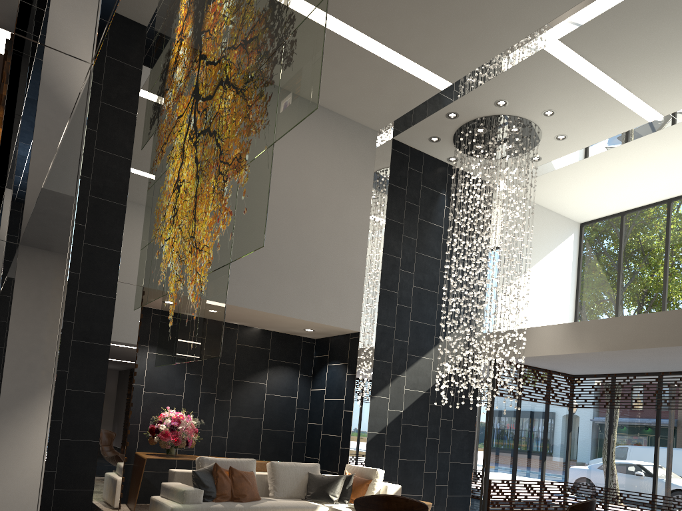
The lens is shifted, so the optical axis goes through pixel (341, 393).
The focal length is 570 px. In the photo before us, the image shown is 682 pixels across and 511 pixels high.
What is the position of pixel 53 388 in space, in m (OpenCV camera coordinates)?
(-1.22, -0.02, 2.44)

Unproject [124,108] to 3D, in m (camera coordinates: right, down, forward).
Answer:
(-2.55, -3.36, 6.78)

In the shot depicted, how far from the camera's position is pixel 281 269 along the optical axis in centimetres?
792

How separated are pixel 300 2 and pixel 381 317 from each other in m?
6.02

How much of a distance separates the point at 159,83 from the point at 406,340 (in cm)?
509

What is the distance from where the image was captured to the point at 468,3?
6118 millimetres

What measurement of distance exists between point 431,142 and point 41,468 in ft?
27.3

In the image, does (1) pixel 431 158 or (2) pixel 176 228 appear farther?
(1) pixel 431 158

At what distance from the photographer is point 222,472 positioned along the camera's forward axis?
614cm

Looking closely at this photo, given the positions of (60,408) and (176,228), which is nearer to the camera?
(176,228)

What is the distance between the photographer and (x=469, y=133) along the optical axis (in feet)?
28.5

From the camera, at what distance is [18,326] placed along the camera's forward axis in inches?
93.3

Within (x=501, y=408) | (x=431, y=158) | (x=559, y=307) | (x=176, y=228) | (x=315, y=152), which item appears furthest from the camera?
(x=559, y=307)

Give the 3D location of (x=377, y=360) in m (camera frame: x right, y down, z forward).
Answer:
(0.56, -0.50, 8.84)

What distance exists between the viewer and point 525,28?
6.41m

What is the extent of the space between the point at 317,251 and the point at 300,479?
11.0 ft

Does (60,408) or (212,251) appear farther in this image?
(60,408)

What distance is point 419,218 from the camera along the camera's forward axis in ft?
30.6

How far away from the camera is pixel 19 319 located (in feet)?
7.78

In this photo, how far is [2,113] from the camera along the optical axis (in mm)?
2340

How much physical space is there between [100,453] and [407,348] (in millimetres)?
4834

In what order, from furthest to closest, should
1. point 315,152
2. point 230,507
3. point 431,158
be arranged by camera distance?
point 431,158 → point 315,152 → point 230,507

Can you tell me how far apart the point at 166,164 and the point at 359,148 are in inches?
178
